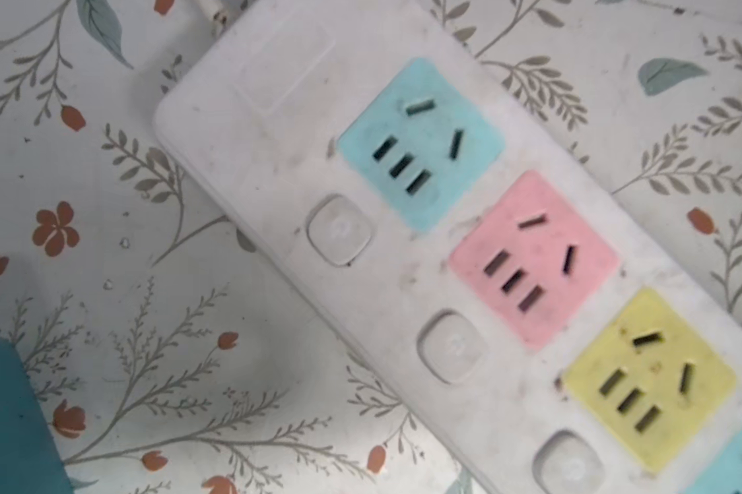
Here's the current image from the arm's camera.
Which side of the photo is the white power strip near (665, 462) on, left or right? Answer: right
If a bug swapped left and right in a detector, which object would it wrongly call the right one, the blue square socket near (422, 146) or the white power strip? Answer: the blue square socket
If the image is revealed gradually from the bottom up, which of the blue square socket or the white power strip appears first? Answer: the white power strip
